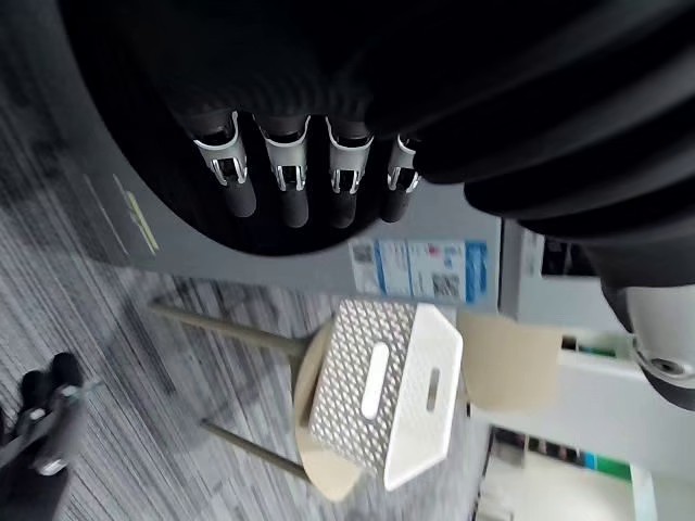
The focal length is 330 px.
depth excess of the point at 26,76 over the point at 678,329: 35.9cm
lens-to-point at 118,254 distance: 61.0cm
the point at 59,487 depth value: 24.8cm
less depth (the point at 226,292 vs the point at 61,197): the point at 61,197
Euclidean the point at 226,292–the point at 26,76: 53.8cm
